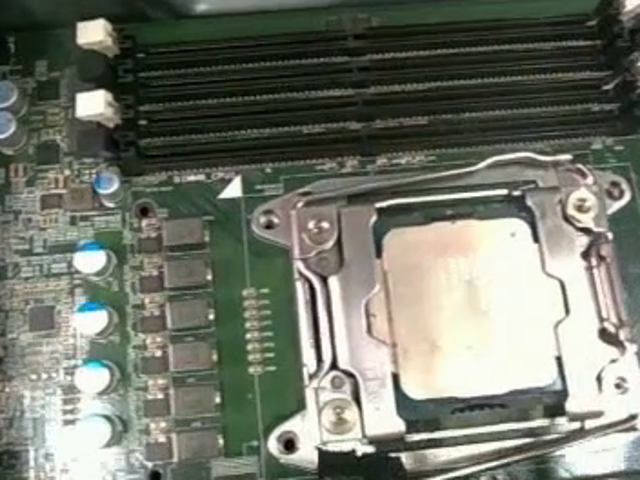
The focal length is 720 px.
[request] Is the breadth of the cpu at <468, 306> smaller than 8.7 cm?
[reply] Yes.
[request] What's the camera depth reading for the motherboard at <210, 310>?
[reply] It's roughly 18.2 cm from the lens.
